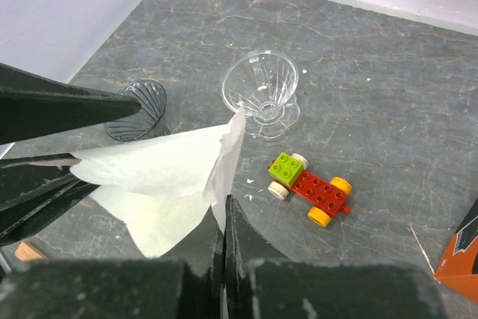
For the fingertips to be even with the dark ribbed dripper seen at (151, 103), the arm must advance 31.7 cm.
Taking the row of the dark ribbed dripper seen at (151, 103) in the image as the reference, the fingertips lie below it.
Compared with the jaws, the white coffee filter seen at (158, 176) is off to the left.
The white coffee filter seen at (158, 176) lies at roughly 13.7 cm from the camera.
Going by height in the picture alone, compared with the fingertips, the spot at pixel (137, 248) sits lower.
